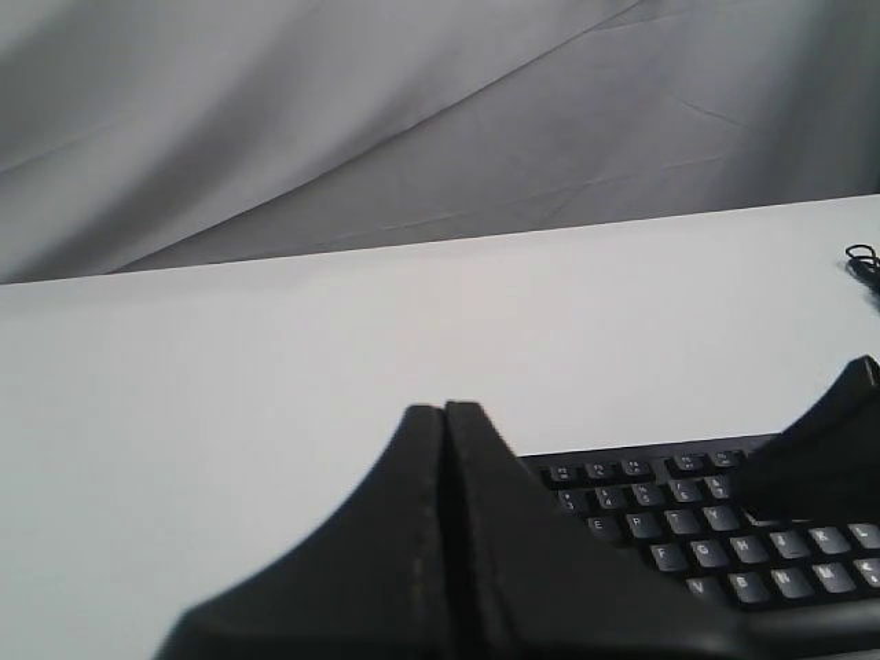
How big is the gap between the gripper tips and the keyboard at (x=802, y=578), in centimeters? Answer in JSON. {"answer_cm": 26.3}
